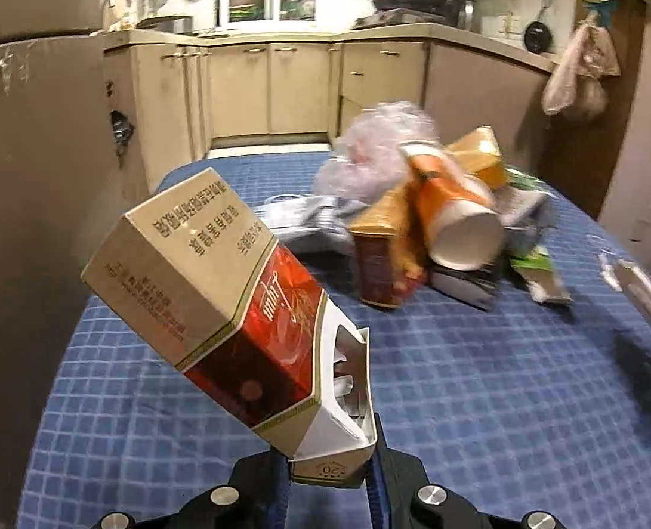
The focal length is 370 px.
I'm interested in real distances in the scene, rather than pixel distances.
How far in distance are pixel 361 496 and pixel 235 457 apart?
6.1cm

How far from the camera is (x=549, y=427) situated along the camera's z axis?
16.2cm

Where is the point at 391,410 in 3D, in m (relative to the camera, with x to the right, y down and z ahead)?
(0.034, 0.073, 0.174)

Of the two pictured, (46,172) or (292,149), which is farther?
(292,149)

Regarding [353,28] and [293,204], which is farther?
[353,28]

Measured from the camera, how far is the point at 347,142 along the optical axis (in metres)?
0.337

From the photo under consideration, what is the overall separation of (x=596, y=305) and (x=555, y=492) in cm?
19.8

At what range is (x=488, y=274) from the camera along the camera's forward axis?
0.808ft

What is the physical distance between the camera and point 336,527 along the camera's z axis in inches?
4.85

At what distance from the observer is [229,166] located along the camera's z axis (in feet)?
1.556

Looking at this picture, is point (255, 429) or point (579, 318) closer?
point (255, 429)

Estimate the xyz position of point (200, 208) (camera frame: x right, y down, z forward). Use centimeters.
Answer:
(-3.0, -1.4, 8.5)

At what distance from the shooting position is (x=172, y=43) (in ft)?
3.755

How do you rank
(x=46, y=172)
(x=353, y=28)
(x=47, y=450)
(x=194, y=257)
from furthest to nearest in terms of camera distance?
(x=353, y=28) > (x=46, y=172) > (x=47, y=450) > (x=194, y=257)

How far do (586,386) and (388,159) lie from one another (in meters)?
0.239

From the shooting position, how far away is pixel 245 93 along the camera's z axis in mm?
2248

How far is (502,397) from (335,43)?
2277 mm

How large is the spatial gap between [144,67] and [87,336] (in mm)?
988

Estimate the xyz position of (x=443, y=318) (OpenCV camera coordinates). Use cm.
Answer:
(7.9, 3.4, 23.5)

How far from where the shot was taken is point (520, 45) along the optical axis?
1.141 metres

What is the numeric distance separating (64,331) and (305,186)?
1.184ft

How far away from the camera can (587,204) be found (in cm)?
96.8

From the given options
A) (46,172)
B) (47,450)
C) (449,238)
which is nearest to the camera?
(47,450)
